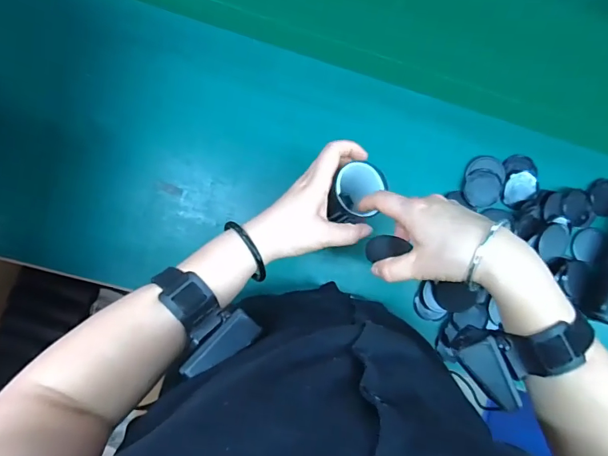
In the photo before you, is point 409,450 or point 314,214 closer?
point 409,450

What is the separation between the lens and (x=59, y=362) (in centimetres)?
30.1

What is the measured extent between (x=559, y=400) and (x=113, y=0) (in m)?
0.65

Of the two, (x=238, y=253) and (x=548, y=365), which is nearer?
(x=548, y=365)

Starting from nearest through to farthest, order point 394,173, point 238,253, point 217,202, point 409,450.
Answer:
point 409,450, point 238,253, point 217,202, point 394,173

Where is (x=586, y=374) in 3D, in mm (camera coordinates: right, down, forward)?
(205, 107, 294)

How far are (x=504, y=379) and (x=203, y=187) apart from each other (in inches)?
15.96

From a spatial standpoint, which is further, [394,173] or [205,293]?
[394,173]

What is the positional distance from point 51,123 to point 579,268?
0.71 m

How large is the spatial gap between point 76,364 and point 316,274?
1.048 ft

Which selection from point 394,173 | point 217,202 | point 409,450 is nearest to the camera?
point 409,450

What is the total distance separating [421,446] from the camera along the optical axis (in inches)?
7.52

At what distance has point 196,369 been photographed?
1.109 ft

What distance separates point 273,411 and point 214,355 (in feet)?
0.55

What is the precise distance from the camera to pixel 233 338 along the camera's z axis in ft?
1.14

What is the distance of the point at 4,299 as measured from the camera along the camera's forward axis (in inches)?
38.35

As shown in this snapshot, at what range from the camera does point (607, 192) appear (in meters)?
0.58

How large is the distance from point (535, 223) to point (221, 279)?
1.362 ft

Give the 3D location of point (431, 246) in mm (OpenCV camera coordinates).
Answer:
(103, 16, 340)

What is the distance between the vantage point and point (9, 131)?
546mm

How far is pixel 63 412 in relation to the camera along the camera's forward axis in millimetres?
273

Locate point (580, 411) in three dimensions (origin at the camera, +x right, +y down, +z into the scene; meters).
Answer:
(0.204, 0.135, 0.296)

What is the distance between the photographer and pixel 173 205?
0.55 metres
